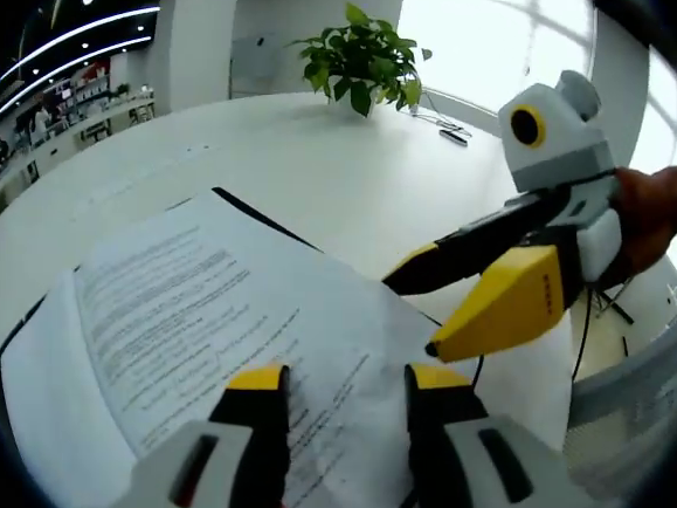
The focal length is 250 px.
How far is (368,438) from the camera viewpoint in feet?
0.32

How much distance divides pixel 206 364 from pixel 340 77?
0.69m

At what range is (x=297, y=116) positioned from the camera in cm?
60.1

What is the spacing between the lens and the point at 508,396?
0.399 feet

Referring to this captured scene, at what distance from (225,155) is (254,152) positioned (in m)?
0.05

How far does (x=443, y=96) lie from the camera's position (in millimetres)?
1675

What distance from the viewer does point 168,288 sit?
145 mm

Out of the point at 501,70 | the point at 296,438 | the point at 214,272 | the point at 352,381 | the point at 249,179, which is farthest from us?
the point at 501,70

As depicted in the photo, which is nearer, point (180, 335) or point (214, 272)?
point (180, 335)

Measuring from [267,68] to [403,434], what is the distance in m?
3.32

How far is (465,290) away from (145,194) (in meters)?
0.38

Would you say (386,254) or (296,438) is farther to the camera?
(386,254)

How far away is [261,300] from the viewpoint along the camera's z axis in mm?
153

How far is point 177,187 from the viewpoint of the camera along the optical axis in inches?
10.19

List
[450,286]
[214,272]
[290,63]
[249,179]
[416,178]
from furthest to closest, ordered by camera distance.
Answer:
[290,63], [416,178], [249,179], [450,286], [214,272]

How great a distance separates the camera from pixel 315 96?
1.02 meters

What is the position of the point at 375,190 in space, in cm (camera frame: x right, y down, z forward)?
(4.8, -8.1, 30.5)

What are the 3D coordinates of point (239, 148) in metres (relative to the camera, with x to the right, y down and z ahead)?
(-0.171, -0.180, 0.369)

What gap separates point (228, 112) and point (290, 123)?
26.4 centimetres

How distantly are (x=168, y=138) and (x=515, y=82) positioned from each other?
236.1 centimetres

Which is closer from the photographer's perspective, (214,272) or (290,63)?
(214,272)

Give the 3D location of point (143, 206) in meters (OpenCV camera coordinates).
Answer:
(-0.235, -0.056, 0.223)

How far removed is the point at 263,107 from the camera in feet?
2.27
